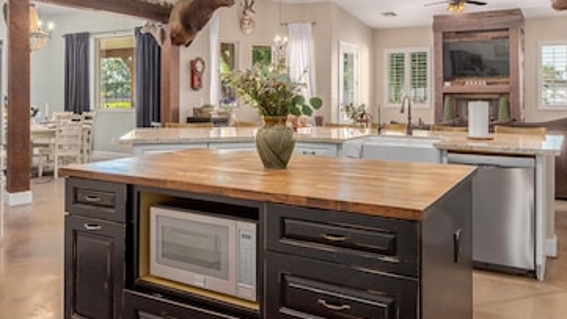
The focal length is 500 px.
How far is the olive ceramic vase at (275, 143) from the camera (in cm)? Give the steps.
Opposite edges: (275, 116), (275, 169)
Real span ≈ 25.2 cm
Span in pixels = 169 - 116 = 53 px
Depth = focal length · real span / span in pixels = 500 · 25.2 / 53 = 237.7 cm
